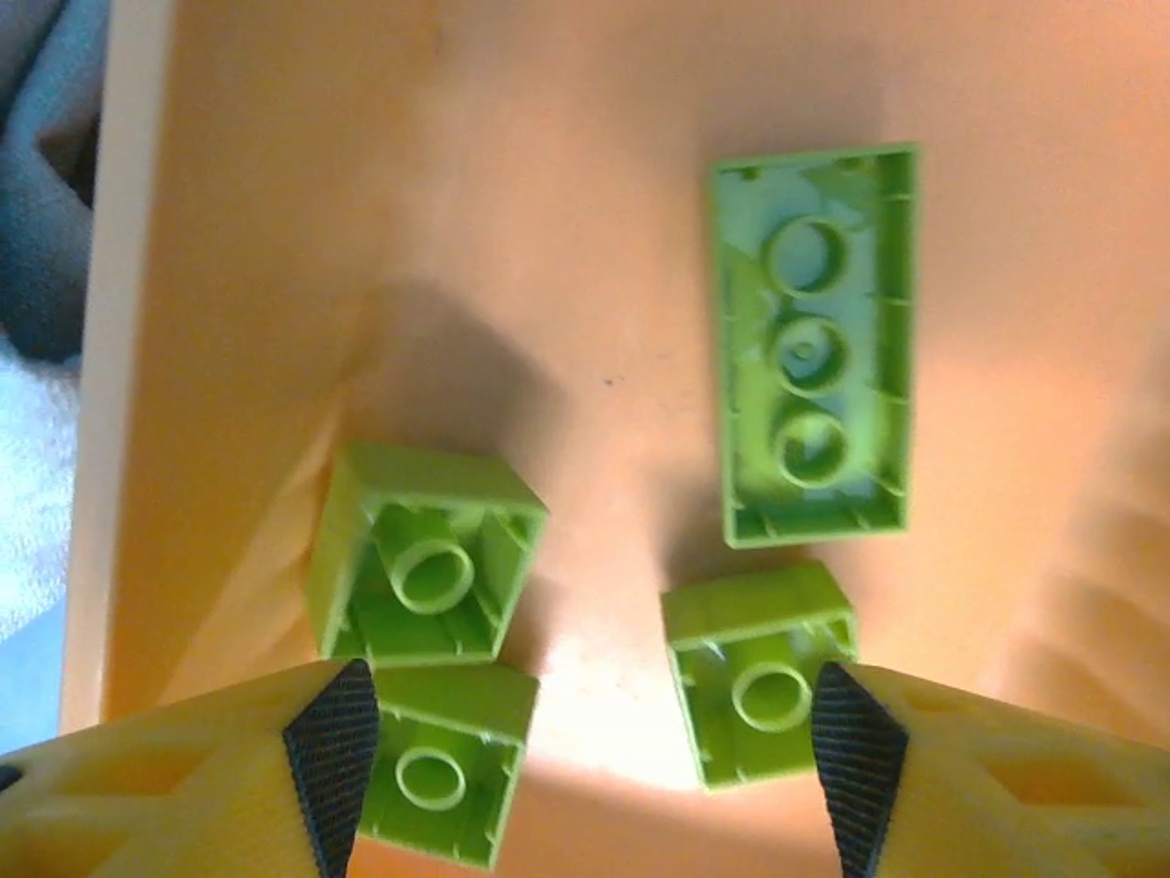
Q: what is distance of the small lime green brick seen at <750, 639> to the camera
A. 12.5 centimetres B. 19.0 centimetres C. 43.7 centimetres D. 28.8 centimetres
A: A. 12.5 centimetres
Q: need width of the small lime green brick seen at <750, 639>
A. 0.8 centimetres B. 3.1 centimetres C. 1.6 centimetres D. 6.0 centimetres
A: B. 3.1 centimetres
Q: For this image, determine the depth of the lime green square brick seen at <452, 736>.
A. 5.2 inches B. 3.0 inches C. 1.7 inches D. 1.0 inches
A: A. 5.2 inches
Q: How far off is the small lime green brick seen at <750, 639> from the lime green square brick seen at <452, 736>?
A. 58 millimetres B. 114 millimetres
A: A. 58 millimetres
